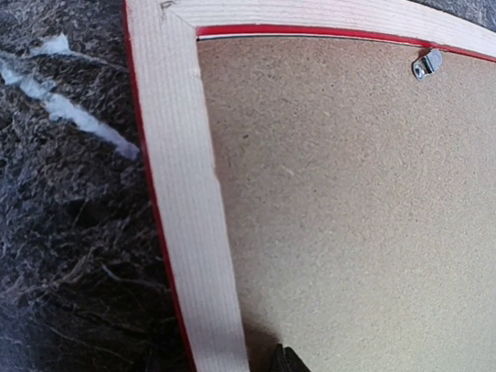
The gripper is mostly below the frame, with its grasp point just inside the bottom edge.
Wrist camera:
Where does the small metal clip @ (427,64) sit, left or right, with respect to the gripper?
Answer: That's right.
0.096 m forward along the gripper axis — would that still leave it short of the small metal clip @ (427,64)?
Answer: no
